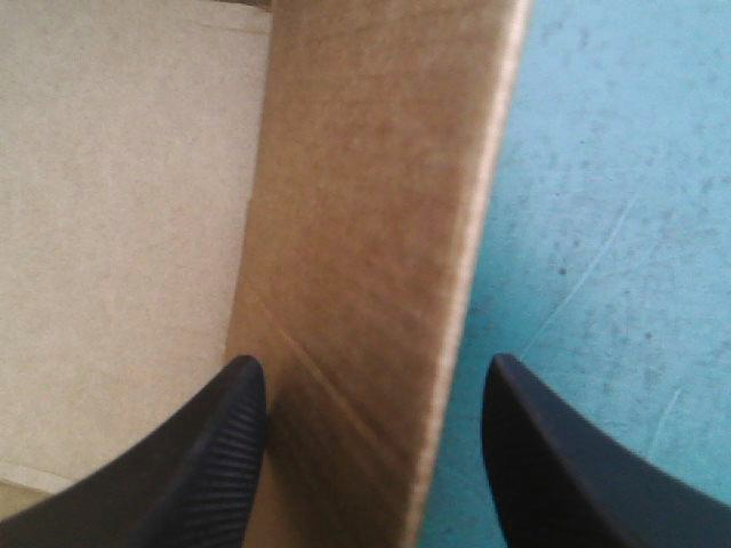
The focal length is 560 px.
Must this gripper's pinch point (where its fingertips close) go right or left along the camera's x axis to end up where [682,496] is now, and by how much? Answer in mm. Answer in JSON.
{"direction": "right", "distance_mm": 38}

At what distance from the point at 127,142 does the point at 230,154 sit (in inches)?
1.41

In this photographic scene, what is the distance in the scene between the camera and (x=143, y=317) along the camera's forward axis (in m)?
0.19

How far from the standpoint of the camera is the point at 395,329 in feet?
0.28

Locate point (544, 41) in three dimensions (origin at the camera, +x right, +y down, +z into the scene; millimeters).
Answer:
(54, -62, 172)

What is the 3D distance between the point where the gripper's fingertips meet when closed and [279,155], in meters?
0.07

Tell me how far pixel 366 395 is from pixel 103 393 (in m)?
0.14

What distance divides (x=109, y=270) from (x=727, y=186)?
196mm

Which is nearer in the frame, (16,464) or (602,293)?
(602,293)

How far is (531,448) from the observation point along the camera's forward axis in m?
0.09

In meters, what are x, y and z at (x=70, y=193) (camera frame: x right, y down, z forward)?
(-0.100, -0.018, 0.194)

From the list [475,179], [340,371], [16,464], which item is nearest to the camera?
[475,179]

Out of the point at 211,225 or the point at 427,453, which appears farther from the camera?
the point at 211,225

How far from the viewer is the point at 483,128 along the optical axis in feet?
0.24

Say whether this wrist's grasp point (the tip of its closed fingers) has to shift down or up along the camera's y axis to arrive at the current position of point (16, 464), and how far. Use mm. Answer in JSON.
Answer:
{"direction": "down", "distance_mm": 44}

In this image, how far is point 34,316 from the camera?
197 mm

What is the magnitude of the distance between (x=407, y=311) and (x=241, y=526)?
0.06 meters

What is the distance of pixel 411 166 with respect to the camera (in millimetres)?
87

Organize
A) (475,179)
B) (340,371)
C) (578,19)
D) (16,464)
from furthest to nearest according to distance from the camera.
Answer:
(16,464)
(578,19)
(340,371)
(475,179)

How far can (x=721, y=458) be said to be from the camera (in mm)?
170

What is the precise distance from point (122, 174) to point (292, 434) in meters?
0.12

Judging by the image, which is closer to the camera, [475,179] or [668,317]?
[475,179]

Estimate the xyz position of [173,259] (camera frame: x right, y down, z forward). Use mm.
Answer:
(-64, 4, 190)

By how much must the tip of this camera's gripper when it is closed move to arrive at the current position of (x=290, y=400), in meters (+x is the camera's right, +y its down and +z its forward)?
(-0.017, 0.001, 0.001)

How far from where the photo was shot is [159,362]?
0.629 ft

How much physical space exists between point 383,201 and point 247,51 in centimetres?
11.3

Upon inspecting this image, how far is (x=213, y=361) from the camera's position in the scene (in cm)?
18.9
